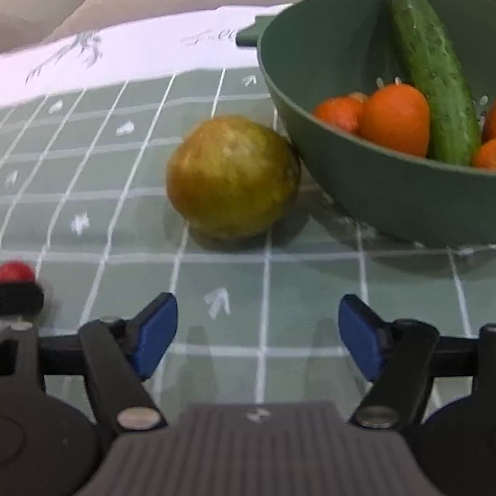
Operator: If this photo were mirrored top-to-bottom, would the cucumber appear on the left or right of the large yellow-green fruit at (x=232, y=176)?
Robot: Right.
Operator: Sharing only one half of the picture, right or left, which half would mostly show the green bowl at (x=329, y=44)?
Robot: Right.
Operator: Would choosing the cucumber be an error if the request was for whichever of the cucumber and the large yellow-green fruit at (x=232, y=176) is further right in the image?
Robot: No.
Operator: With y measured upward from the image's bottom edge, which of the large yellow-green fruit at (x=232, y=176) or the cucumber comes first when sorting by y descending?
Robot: The cucumber.
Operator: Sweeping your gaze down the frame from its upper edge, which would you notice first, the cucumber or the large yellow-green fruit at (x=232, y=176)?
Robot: The cucumber.
